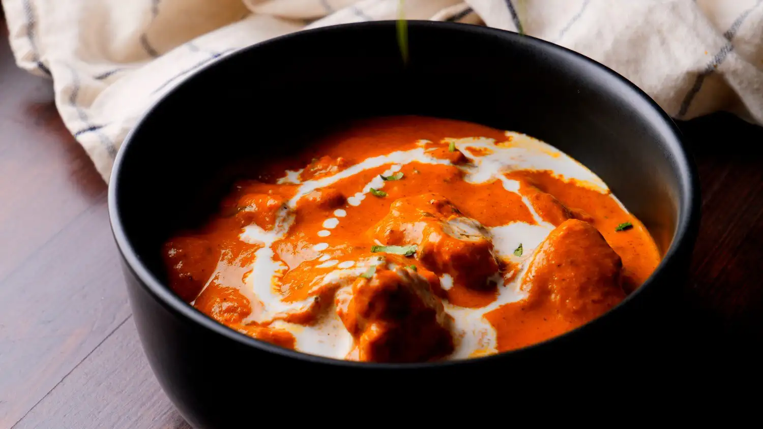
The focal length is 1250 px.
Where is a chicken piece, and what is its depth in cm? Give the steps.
Position in the image: (441, 238)
Endpoints: (390, 209), (496, 271)
Size in pixels = √((496 - 390)² + (271 - 209)²) = 123 px
Actual size ≈ 3.5 cm
Depth = focal length · actual size / size in pixels = 1250 · 3.5 / 123 = 35.6 cm
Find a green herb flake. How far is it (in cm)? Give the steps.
Position in the image: (395, 250)
Endpoints: (371, 249), (415, 250)
Size in pixels = √((415 - 371)² + (250 - 249)²) = 44 px
Actual size ≈ 1.3 cm
Depth = focal length · actual size / size in pixels = 1250 · 1.3 / 44 = 36.9 cm
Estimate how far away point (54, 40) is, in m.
0.498
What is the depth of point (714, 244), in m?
0.407
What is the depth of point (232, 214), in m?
0.389
